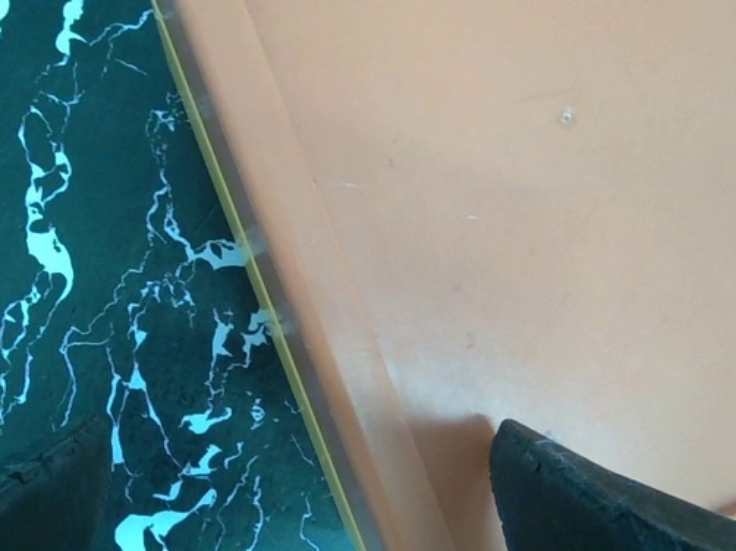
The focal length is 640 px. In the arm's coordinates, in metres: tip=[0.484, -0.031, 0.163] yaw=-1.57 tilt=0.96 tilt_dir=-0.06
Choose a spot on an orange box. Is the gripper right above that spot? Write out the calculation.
Orange box: at (576, 208)
Where the gripper would land: (275, 419)
Error right in the image ≈ 0.068 m
Error up in the image ≈ 0.055 m
Image right, in the arm's axes = (cos(yaw), sin(yaw)) = (cos(-1.57), sin(-1.57)) = (0.001, -1.000)
Image up, in the arm's axes = (-sin(yaw), cos(yaw)) = (1.000, 0.001)
Move = error right × image right + error up × image up = 0.068 × (0.001, -1.000) + 0.055 × (1.000, 0.001) = (0.055, -0.068) m
Target = tip + move = (0.484, -0.031) + (0.055, -0.068) = (0.539, -0.099) m
Length of the move = √(0.055² + (-0.068)²) = 0.087 m
Lined up (within 0.02 m)? 0.087 ≥ 0.02, so no
